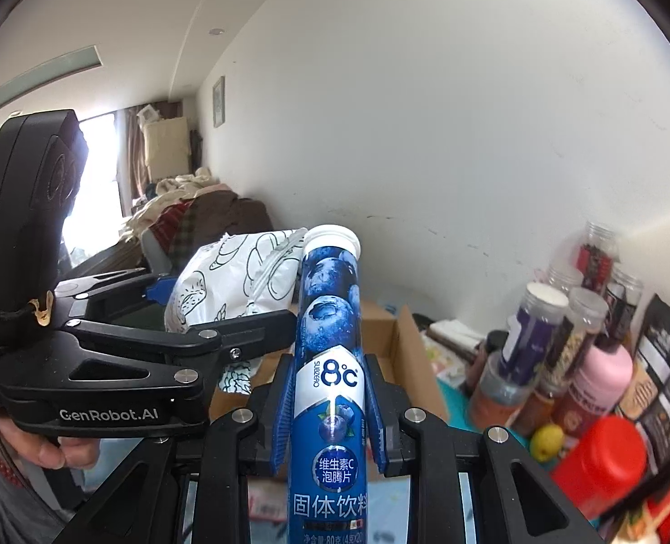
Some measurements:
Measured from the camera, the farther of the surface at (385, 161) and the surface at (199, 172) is the surface at (199, 172).
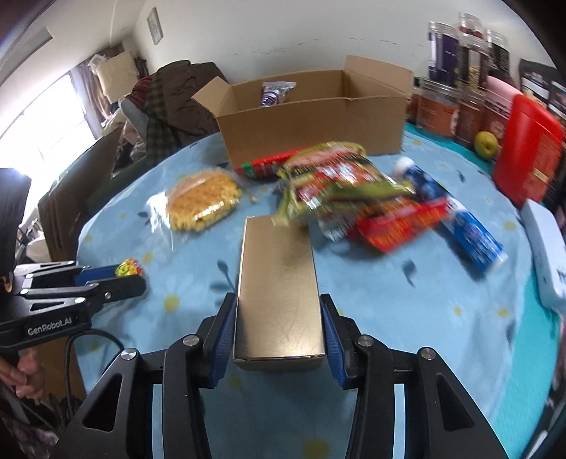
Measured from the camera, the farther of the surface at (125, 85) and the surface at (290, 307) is the surface at (125, 85).
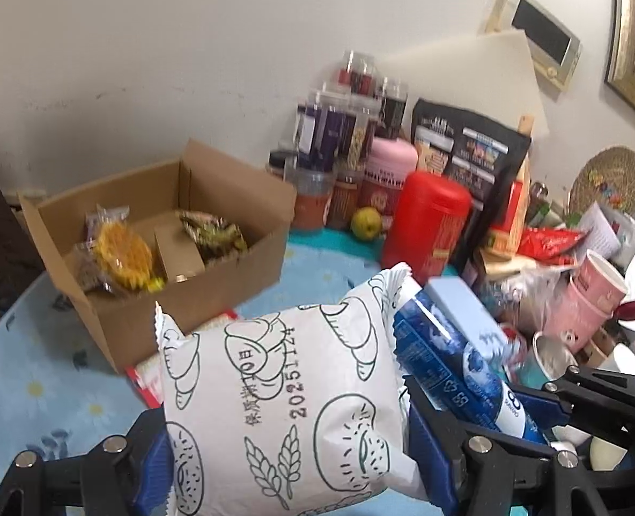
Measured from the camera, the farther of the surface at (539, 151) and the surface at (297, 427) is the surface at (539, 151).
